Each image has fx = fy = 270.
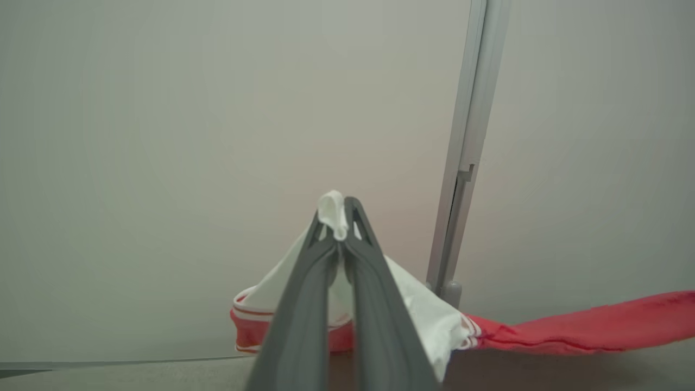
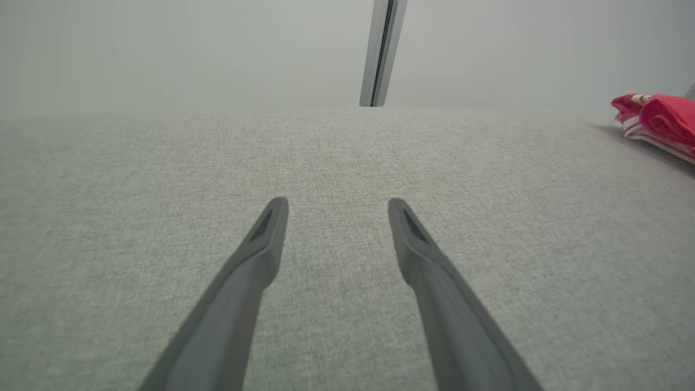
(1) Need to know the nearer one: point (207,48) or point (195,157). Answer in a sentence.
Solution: Of point (207,48) and point (195,157), the shallower in depth is point (195,157).
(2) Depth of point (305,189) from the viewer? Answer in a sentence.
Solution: The scene depth at point (305,189) is 176 millimetres.
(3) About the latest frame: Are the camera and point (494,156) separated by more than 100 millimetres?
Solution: yes
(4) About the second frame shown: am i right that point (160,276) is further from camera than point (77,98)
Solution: no
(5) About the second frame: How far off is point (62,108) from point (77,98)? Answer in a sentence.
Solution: From point (77,98) to point (62,108) it is 42 millimetres.
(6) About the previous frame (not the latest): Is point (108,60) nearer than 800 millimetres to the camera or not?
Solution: yes
